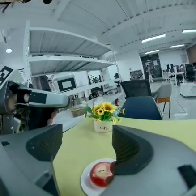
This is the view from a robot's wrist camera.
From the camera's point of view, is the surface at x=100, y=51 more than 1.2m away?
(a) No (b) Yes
(b) Yes
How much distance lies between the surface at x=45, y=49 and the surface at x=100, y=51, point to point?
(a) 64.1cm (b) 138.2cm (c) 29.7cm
(b) 138.2cm
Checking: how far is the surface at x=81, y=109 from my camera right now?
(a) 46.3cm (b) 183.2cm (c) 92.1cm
(c) 92.1cm
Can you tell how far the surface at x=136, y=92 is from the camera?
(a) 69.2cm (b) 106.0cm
(b) 106.0cm
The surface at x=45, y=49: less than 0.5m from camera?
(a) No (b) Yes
(a) No
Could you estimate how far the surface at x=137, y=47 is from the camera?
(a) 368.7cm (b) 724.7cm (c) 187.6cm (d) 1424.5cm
(a) 368.7cm
